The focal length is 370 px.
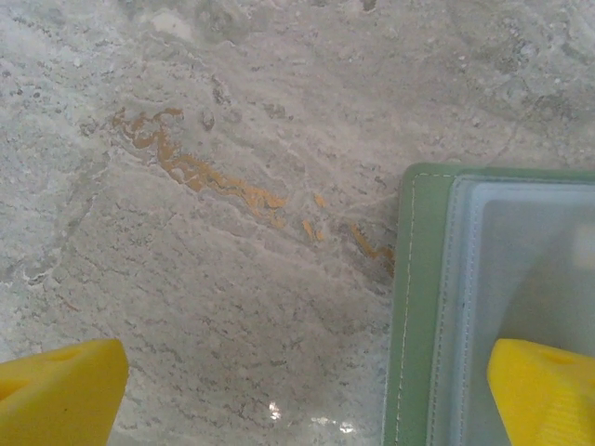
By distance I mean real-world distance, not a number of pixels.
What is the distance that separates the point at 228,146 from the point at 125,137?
40 mm

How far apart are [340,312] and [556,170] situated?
7.3 centimetres

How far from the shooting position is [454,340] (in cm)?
10.3

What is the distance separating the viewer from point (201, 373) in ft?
0.393

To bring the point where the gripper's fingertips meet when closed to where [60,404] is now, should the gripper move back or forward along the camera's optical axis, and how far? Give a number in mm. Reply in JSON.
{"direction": "back", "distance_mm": 22}

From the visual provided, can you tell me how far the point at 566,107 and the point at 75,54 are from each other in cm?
16.6

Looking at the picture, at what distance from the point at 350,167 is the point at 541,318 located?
0.222 ft

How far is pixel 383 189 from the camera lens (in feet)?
0.362

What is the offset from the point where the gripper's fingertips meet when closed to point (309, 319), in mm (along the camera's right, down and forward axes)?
(1, -5, 20)

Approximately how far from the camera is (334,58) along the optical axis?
0.379ft

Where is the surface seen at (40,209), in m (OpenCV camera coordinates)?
(-0.099, -0.005, 0.136)

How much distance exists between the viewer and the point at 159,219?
0.126 meters

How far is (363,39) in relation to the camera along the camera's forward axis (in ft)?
0.373

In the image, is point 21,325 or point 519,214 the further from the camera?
point 21,325

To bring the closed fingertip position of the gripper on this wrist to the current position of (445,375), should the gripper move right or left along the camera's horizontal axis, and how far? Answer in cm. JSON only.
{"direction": "right", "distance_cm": 4.0}

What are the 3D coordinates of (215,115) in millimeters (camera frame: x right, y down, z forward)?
(-29, -36, 123)

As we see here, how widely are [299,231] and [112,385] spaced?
6.5 centimetres

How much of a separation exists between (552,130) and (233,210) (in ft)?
0.319

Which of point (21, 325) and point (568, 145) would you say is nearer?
point (568, 145)

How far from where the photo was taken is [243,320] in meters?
0.118

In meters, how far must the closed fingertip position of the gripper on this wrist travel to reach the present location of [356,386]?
0.026

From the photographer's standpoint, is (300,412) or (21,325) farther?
(21,325)

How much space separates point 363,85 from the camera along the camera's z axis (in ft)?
0.371

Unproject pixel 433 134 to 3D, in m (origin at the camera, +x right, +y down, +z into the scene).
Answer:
(0.039, -0.027, 0.108)

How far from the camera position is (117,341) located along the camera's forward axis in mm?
91
